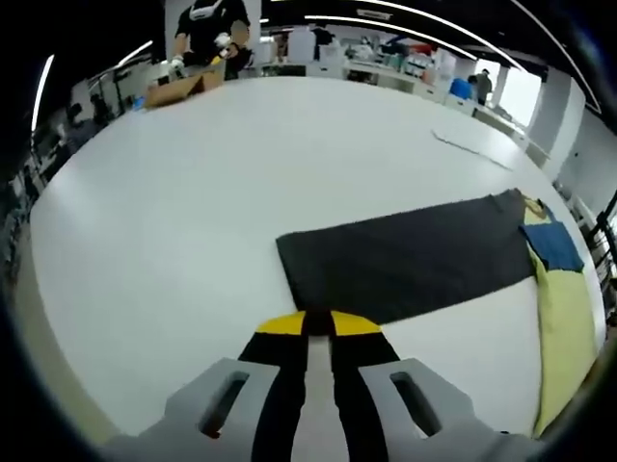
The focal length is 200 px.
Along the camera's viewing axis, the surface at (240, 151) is 283 mm out.
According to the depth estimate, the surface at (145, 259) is 147 mm from the camera.
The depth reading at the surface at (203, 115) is 435 mm.
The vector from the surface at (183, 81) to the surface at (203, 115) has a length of 415 mm.
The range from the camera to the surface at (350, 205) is 211 mm.
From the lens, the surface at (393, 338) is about 122 mm away.
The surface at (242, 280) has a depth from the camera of 147 mm.
